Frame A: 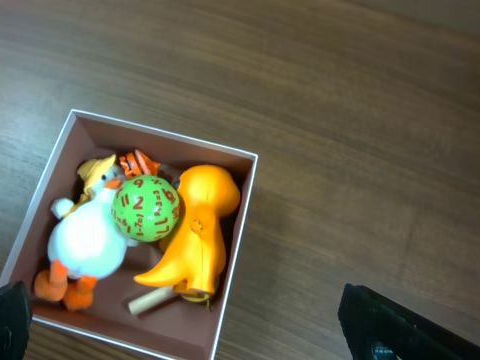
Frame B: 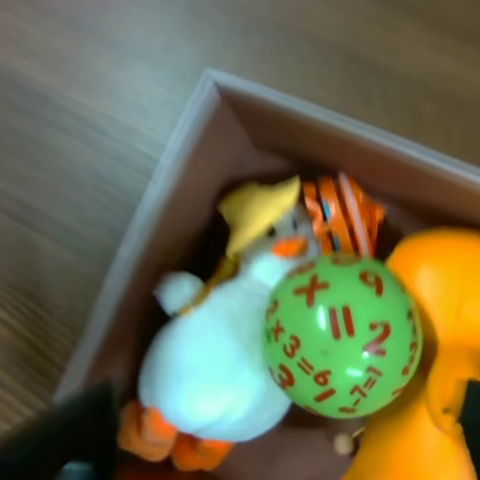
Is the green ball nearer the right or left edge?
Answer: right
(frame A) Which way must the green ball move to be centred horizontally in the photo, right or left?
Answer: right
